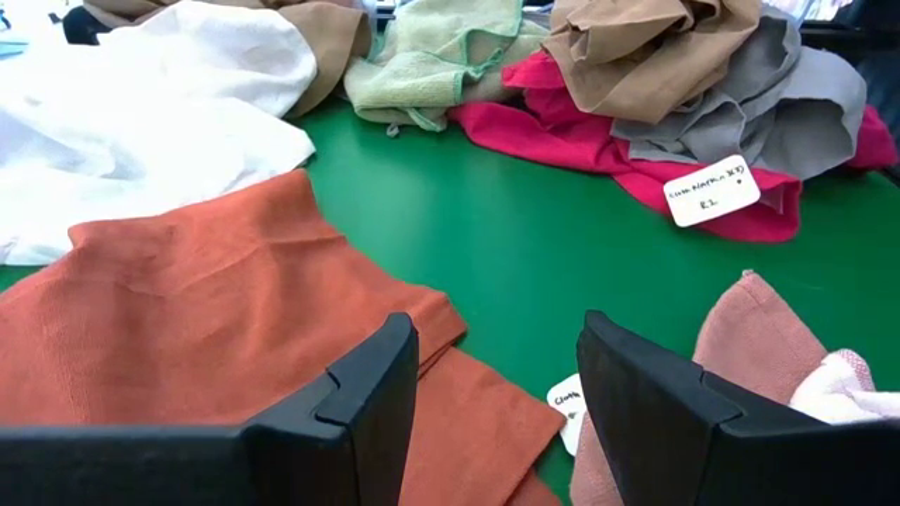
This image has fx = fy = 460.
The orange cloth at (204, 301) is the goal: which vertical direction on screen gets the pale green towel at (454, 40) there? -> down
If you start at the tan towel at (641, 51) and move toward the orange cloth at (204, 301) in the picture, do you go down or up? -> down
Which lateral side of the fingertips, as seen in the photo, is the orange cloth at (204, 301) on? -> left
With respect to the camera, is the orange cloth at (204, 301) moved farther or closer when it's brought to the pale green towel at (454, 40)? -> farther
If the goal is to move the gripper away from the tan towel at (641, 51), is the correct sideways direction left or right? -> left
